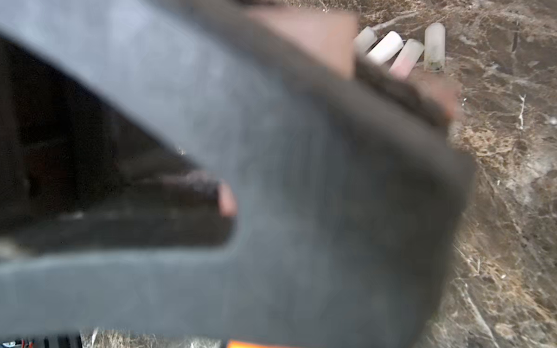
Input: I'd like the distance from the camera to the spot at [493, 183]. Report lengths in m. Format: JSON
Output: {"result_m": 0.214}
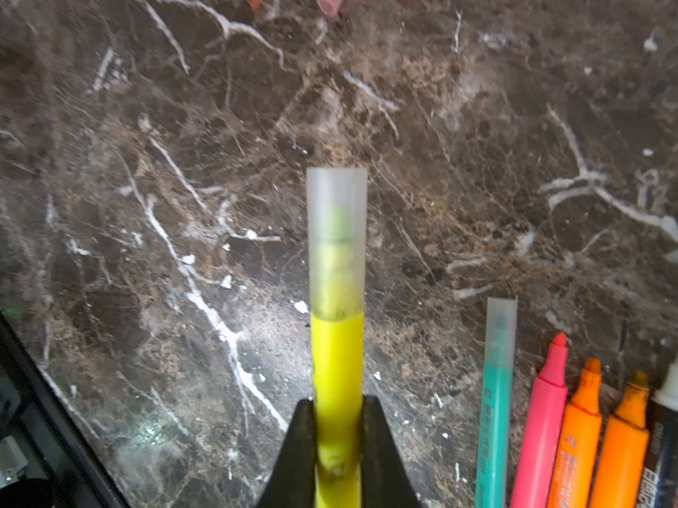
Input: I'd like the distance from the camera to the spot at [528, 488]. Report lengths in m. Format: JSON
Output: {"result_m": 0.156}
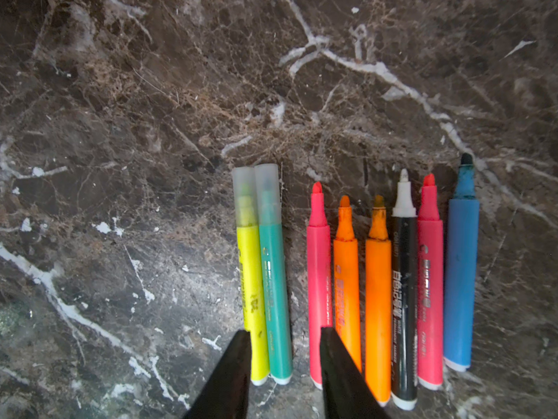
Input: I'd like the distance from the camera to the spot at [96, 383]. Report lengths in m. Format: JSON
Output: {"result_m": 0.183}
